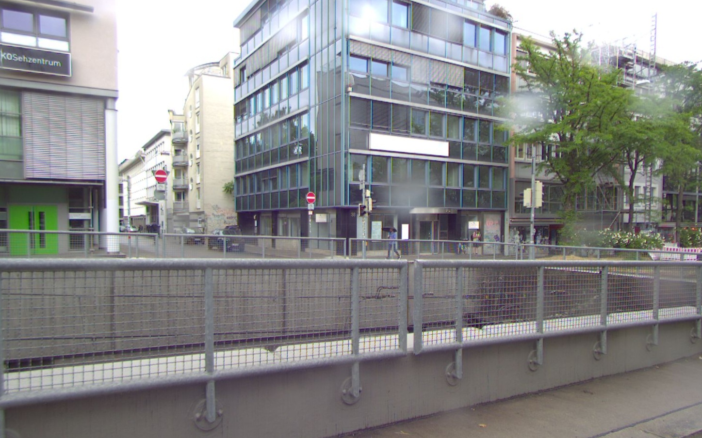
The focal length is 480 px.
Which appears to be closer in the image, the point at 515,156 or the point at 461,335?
the point at 461,335

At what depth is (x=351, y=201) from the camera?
91.1 feet

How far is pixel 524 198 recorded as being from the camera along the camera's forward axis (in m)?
16.8

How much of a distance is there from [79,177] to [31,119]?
9.14 ft

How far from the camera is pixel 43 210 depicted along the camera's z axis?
20.2m

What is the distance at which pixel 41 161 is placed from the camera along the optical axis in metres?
19.0

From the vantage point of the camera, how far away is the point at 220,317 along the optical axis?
1082cm

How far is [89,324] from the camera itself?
9.29 meters

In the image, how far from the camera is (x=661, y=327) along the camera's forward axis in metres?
5.67

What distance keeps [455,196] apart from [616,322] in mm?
28276

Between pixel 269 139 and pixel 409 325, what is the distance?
24.5 m

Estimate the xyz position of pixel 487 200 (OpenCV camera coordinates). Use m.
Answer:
(9.67, -1.26, 34.76)

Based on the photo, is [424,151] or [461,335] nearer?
[461,335]

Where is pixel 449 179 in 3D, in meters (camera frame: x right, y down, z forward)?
(6.74, -2.60, 33.42)

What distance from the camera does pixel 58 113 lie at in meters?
19.3

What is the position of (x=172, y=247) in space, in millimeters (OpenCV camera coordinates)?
(-3971, 617, 10359)

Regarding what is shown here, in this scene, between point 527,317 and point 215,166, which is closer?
point 527,317

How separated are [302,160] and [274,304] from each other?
21.5 metres

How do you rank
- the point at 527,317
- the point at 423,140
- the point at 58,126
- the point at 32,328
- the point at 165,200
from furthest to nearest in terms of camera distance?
the point at 165,200 → the point at 423,140 → the point at 58,126 → the point at 32,328 → the point at 527,317

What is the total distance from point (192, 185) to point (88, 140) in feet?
118

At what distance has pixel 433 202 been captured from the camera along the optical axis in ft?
104

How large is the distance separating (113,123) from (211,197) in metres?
32.7

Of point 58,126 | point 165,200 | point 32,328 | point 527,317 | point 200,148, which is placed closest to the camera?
point 527,317
